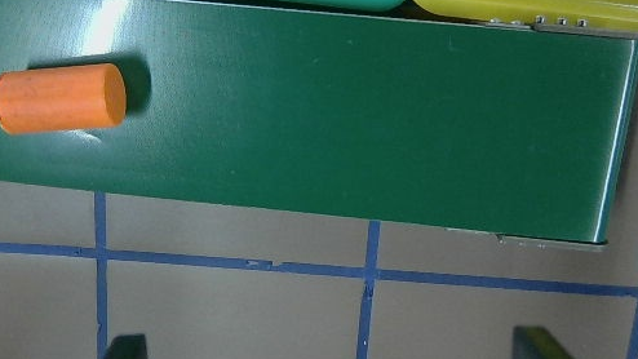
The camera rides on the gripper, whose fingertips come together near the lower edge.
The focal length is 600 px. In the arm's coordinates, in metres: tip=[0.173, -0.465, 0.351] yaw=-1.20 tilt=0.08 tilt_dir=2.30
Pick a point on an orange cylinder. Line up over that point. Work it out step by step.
Orange cylinder: at (79, 96)
Going straight down, the gripper lands at: (329, 152)
Offset right in the image ≈ -0.173 m
Offset up in the image ≈ 0.047 m
Image right, in the arm's axes = (cos(yaw), sin(yaw)) = (cos(-1.20), sin(-1.20)) = (0.362, -0.932)
Image up, in the arm's axes = (-sin(yaw), cos(yaw)) = (0.932, 0.362)
Move = offset right × image right + offset up × image up = -0.173 × (0.362, -0.932) + 0.047 × (0.932, 0.362) = (-0.019, 0.178) m
Goal = tip + move = (0.173, -0.465) + (-0.019, 0.178) = (0.154, -0.287) m
Length of the move = √((-0.019)² + 0.178²) = 0.179 m
Lined up before the move (within 0.02 m)? 0.179 ≥ 0.02, so no
